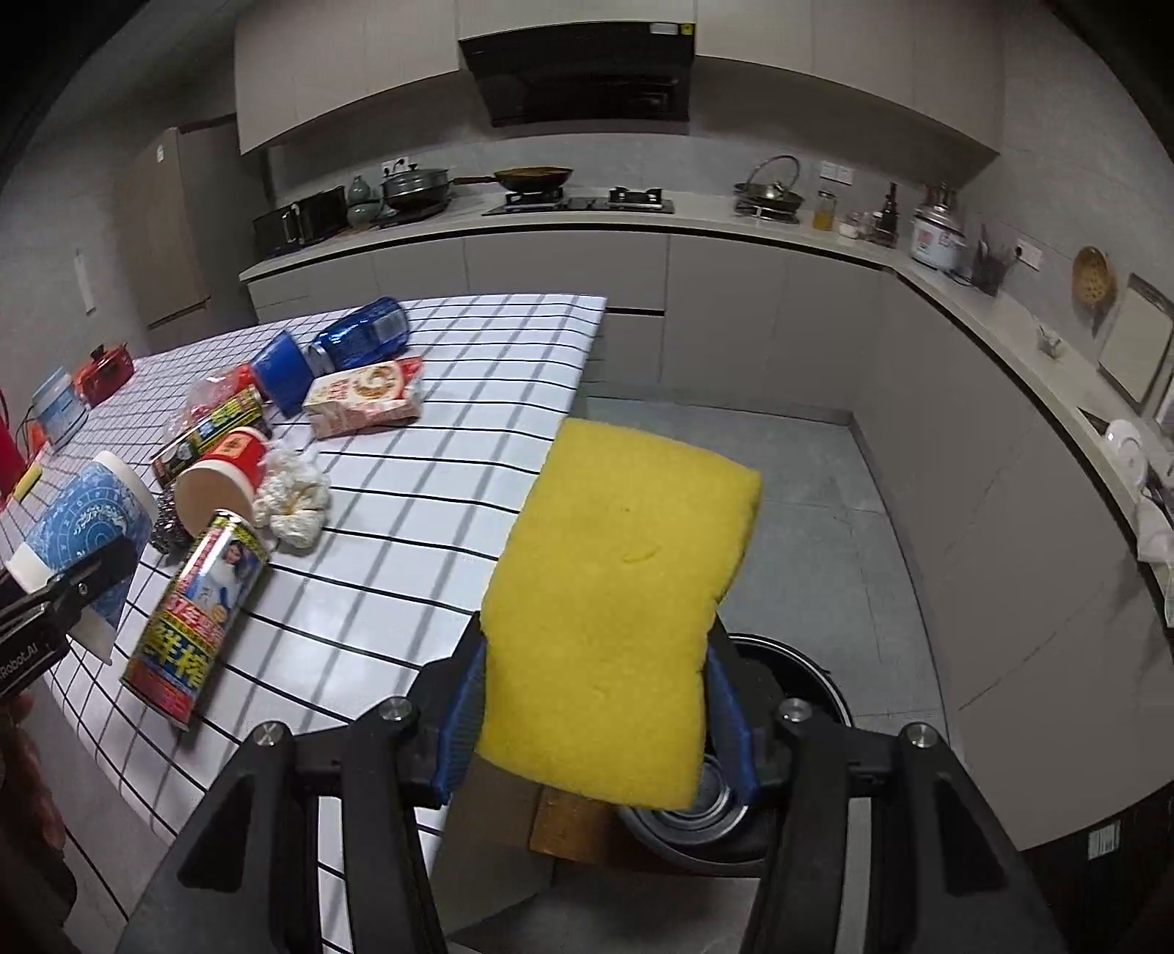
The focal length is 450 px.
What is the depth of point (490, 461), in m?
0.317
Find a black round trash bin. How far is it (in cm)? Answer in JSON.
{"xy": [803, 680], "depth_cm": 39.9}
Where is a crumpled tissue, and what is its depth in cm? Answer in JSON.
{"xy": [293, 492], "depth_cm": 25.2}
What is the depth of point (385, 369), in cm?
36.2
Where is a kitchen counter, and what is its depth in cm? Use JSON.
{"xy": [954, 309], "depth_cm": 89.9}
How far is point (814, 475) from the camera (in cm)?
157.1
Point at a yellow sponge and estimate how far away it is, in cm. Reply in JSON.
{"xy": [624, 601], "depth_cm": 10.5}
